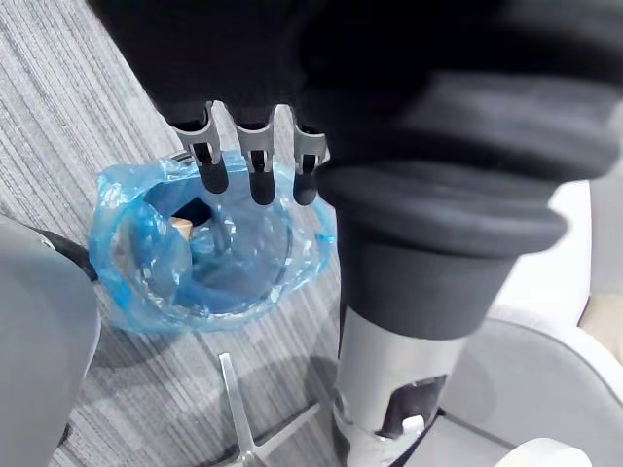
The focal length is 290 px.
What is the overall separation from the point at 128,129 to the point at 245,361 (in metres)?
0.524

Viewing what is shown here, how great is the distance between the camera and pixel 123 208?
278 millimetres

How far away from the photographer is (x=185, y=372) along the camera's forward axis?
597 millimetres

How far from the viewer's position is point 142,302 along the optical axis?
1.069 ft

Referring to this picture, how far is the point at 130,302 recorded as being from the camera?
31.6 centimetres

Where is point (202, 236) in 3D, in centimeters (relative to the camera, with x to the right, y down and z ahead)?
(-22.5, -0.9, 56.9)

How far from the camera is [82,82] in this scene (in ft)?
1.579

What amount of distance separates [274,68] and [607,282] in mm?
1138

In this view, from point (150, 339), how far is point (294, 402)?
38.9 cm

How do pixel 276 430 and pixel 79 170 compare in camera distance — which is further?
pixel 276 430

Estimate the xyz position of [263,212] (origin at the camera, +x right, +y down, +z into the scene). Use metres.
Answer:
(-0.088, -0.046, 0.463)

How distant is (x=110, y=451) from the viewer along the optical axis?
20.74 inches

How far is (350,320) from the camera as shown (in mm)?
75

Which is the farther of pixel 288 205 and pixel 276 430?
pixel 276 430

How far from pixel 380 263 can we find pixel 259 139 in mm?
97

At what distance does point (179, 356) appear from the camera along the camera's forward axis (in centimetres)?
59.0

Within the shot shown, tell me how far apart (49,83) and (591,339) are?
3.061 ft

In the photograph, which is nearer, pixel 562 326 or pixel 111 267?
pixel 111 267

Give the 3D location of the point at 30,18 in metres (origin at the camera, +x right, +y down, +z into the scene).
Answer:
(-0.448, -0.346, 0.440)

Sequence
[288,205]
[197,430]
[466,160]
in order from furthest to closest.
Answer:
1. [197,430]
2. [288,205]
3. [466,160]

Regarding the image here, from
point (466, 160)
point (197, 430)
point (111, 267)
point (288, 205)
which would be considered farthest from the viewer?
point (197, 430)

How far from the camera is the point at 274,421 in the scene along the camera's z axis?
2.338 feet

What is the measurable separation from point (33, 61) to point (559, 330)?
2.982 ft
